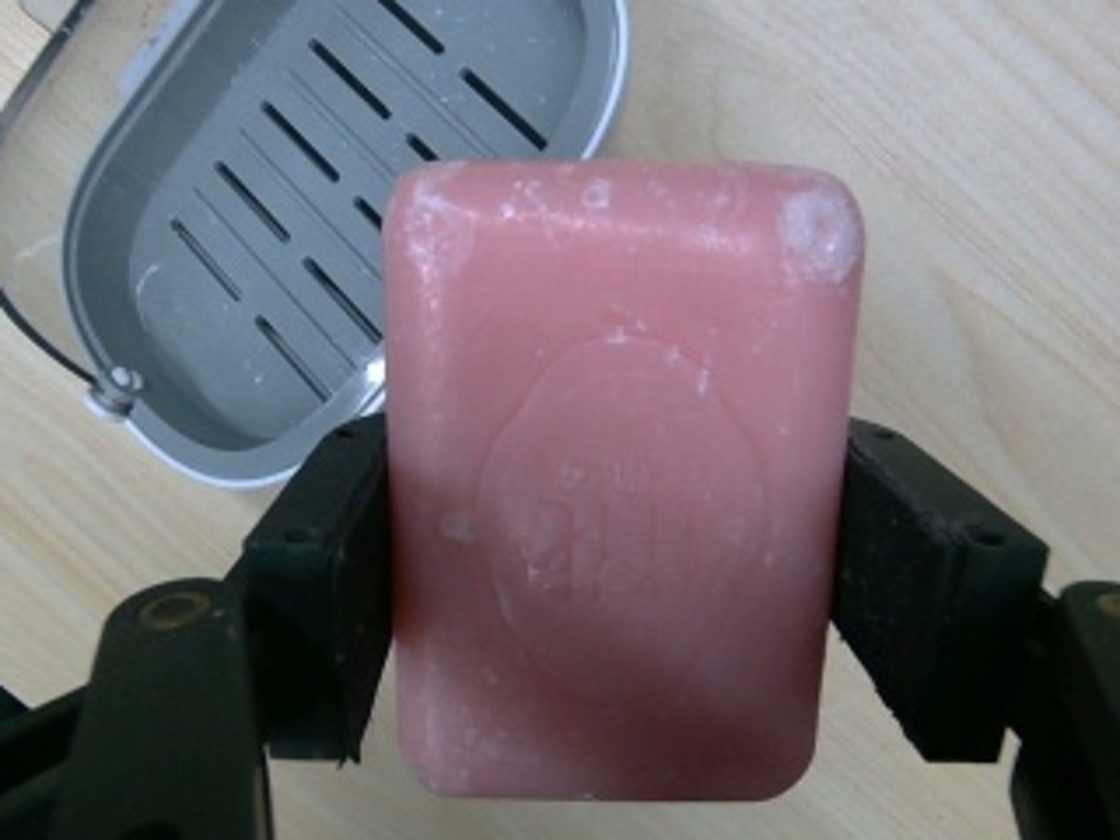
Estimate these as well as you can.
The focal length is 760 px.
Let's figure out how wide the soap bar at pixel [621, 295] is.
49 mm
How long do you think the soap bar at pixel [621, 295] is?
72 mm
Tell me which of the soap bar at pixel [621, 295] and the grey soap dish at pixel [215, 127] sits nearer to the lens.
the soap bar
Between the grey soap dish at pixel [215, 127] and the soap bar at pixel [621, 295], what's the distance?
124 mm
